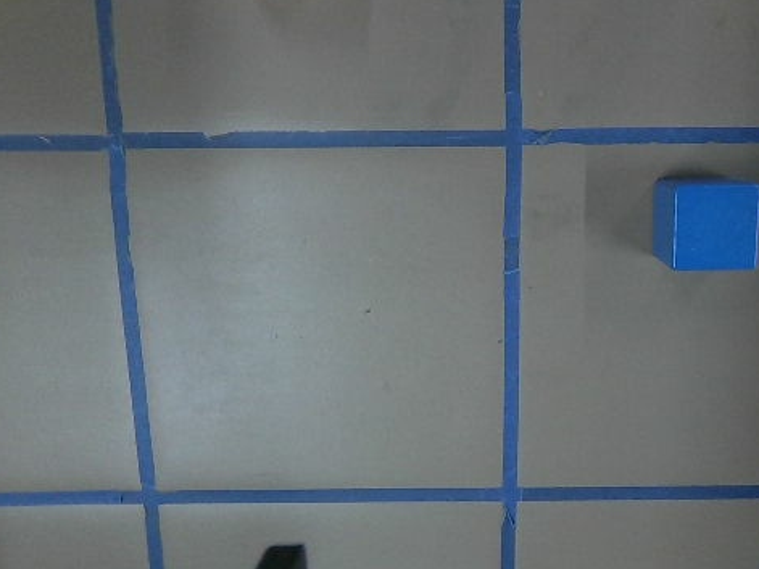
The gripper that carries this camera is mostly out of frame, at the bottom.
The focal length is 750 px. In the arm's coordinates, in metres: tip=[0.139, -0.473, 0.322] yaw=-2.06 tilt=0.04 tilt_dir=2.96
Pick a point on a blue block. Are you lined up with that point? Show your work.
Blue block: pixel (706, 218)
Going straight down, the gripper lands at: (492, 308)
Gap right in the picture ~ 0.121 m
Gap up in the picture ~ 0.058 m
Picture right, in the arm's axes = (cos(yaw), sin(yaw)) = (cos(-2.06), sin(-2.06)) = (-0.470, -0.883)
Picture up, in the arm's axes = (-sin(yaw), cos(yaw)) = (0.883, -0.470)
Move = gap right * picture right + gap up * picture up = 0.121 * (-0.470, -0.883) + 0.058 * (0.883, -0.470) = (-0.006, -0.134) m
New position = tip + move = (0.139, -0.473) + (-0.006, -0.134) = (0.133, -0.607) m
Length of the move = sqrt((-0.006)**2 + (-0.134)**2) = 0.134 m
Lined up (within 0.02 m)? 0.134 >= 0.02, so no
